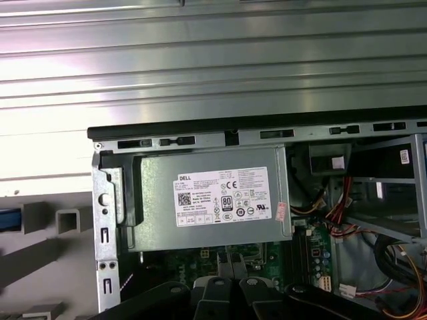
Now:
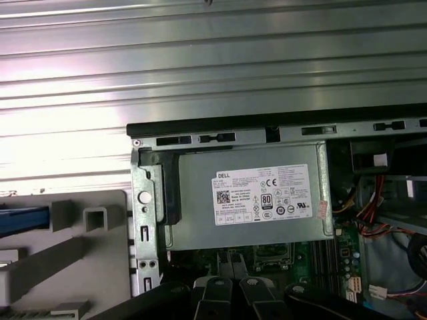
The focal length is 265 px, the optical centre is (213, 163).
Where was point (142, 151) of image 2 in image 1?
[103, 154]
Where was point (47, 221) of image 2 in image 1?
[19, 223]
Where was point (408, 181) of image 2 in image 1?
[377, 183]
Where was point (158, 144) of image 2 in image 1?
[119, 147]
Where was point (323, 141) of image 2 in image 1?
[283, 144]
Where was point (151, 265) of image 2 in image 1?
[111, 266]
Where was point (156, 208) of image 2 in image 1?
[116, 210]
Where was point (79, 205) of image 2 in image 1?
[53, 206]
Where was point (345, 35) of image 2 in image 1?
[318, 39]
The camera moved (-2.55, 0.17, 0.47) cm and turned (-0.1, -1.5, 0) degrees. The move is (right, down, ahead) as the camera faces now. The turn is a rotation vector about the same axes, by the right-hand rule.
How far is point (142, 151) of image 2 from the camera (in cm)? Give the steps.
In image 1: (103, 154)
Lens distortion: small
With the camera's turn undone = (103, 154) rotated by (0.1, 1.5, 0) degrees = (111, 154)
Disparity in x = 111 - 142 = -31 px
Pixels from centre = 111 - 213 = -102 px
Depth = (focal length * move right - pixels from centre * move ahead) / disparity = (265 * (-2.55) - (-102) * 0.47) / (-31) = (-675.75 - (-47.94)) / (-31) = -627.81 / (-31) = 20.3 cm
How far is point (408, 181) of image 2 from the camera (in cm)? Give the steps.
In image 1: (377, 183)
Lens distortion: small
With the camera's turn undone = (377, 183) rotated by (0.1, 1.5, 0) degrees = (387, 183)
Disparity in x = 387 - 408 = -21 px
Pixels from centre = 387 - 213 = 174 px
Depth = (focal length * move right - pixels from centre * move ahead) / disparity = (265 * (-2.55) - 174 * 0.47) / (-21) = (-675.75 - 81.78) / (-21) = -757.53 / (-21) = 36.1 cm
